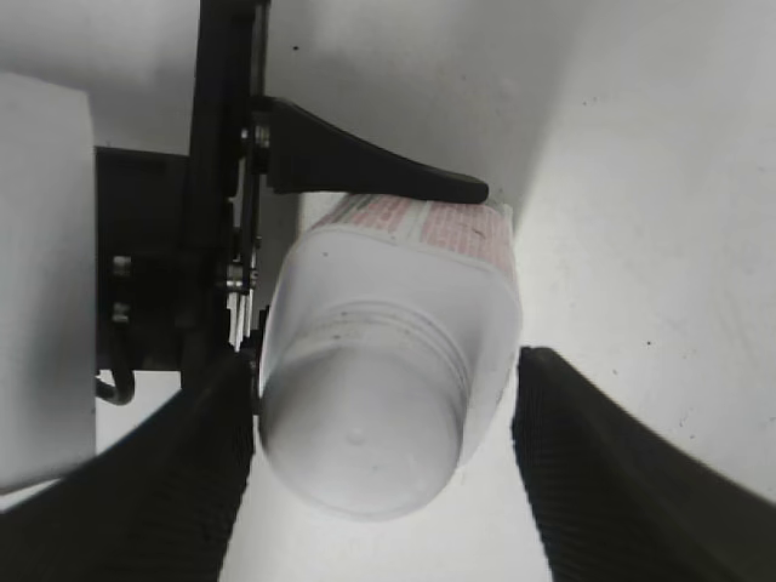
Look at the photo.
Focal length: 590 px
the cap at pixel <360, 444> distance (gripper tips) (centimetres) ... 1.4
